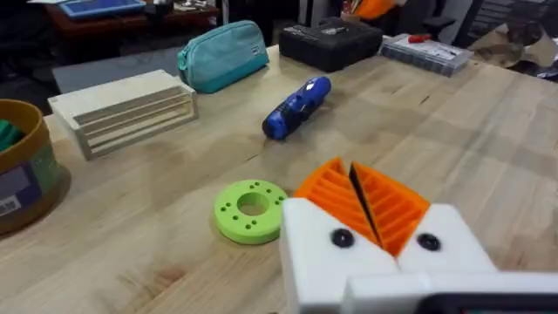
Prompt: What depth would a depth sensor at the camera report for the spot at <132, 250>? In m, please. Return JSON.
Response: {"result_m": 0.332}

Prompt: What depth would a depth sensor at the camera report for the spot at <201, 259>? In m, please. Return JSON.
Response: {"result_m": 0.328}

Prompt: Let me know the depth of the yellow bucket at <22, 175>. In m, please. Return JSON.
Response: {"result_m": 0.316}

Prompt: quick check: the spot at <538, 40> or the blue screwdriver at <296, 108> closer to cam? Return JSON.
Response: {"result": "blue screwdriver at <296, 108>"}

